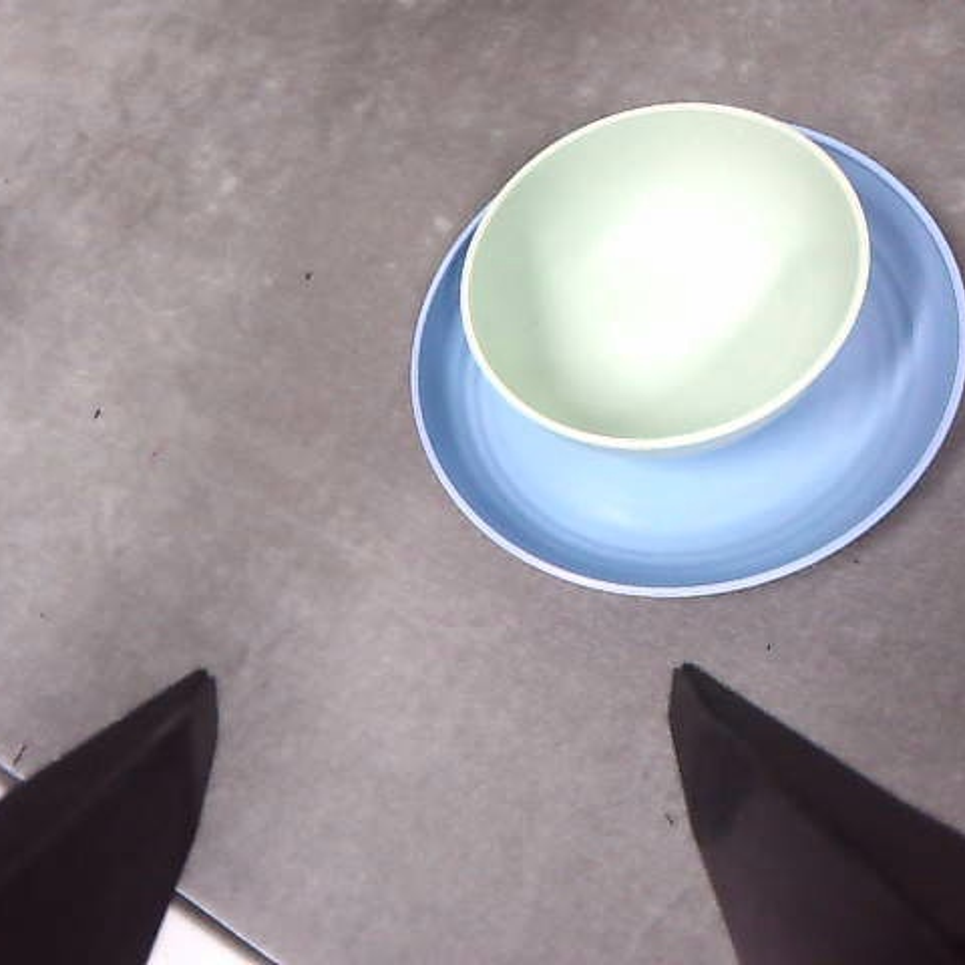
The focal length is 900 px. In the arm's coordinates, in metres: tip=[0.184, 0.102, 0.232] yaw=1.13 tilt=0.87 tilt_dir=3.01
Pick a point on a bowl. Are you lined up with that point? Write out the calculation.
Bowl: at (662, 272)
Going straight down, the gripper lands at: (654, 830)
Offset right in the image ~ 0.025 m
Offset up in the image ~ 0.216 m
Image right, in the arm's axes = (cos(yaw), sin(yaw)) = (cos(1.13), sin(1.13)) = (0.427, 0.904)
Image up, in the arm's axes = (-sin(yaw), cos(yaw)) = (-0.904, 0.427)
Move = offset right * image right + offset up * image up = 0.025 * (0.427, 0.904) + 0.216 * (-0.904, 0.427) = (-0.185, 0.115) m
Goal = tip + move = (0.184, 0.102) + (-0.185, 0.115) = (-0.001, 0.217) m
Length of the move = sqrt((-0.185)**2 + 0.115**2) = 0.218 m
Lined up (within 0.02 m)? 0.218 >= 0.02, so no
